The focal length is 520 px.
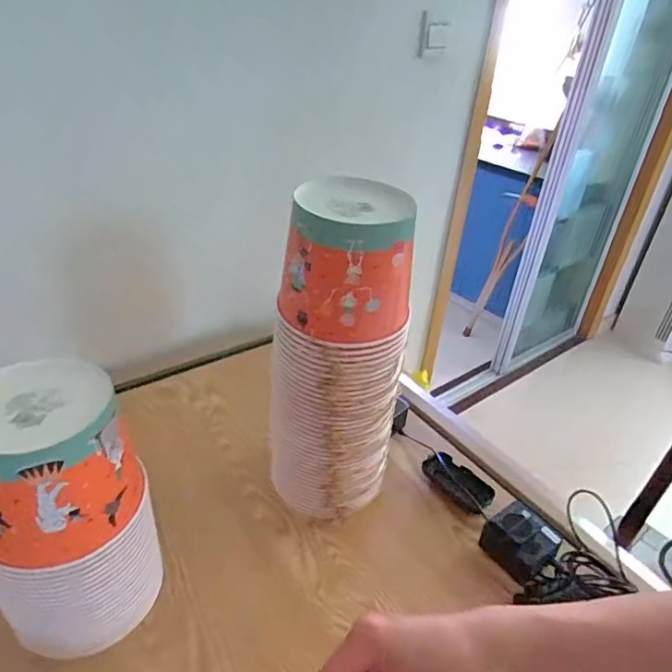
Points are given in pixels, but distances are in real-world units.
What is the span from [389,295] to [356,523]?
0.341 meters

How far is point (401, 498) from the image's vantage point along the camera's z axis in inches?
29.62

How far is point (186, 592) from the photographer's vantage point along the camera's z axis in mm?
612

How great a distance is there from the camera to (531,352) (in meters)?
2.520

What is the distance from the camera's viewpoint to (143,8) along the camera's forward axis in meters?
0.533

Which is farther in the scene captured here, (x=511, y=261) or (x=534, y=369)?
(x=534, y=369)

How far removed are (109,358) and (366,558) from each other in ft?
1.799

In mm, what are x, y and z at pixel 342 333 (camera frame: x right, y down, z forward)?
(7, -2, 551)

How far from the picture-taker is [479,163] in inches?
96.20

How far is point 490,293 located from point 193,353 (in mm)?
1920

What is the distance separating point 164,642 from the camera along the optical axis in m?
0.562

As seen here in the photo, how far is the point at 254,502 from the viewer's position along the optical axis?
0.724 meters

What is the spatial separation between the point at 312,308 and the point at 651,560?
1.101 meters

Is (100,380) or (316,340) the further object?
(316,340)

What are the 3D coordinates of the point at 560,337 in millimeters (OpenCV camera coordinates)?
(1103, 7, 2548)

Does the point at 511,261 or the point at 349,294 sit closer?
the point at 349,294

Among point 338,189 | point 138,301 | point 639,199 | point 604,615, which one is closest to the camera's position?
point 604,615

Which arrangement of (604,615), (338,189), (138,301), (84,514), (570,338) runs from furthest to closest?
(570,338)
(138,301)
(338,189)
(84,514)
(604,615)

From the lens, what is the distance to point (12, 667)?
533 millimetres

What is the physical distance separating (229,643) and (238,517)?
0.161 meters

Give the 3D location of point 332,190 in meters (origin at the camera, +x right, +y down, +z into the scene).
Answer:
(-0.003, -0.156, 0.557)

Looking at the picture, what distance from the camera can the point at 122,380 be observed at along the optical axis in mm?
921

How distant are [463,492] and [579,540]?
6.72 inches
